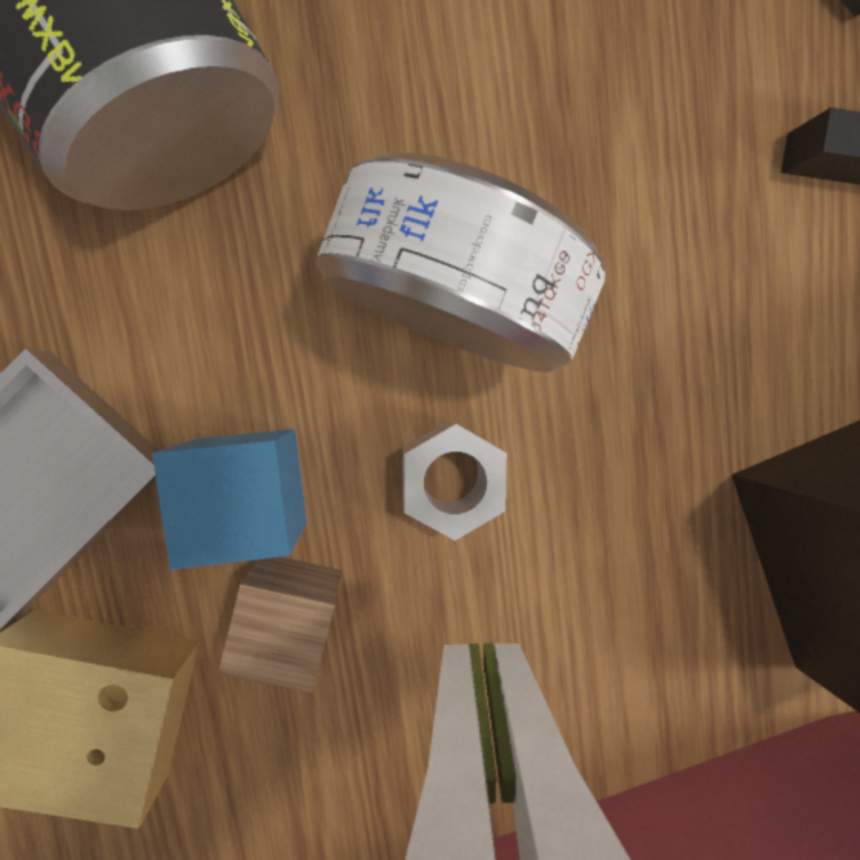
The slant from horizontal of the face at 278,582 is 90°.
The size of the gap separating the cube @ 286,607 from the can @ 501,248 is 4.0 inches.
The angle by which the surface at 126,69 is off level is 45°.
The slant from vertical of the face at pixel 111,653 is 0°.
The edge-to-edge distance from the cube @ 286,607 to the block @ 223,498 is 0.4 inches.
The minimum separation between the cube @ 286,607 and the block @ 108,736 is 0.7 inches.
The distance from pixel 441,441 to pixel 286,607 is 3.2 inches.
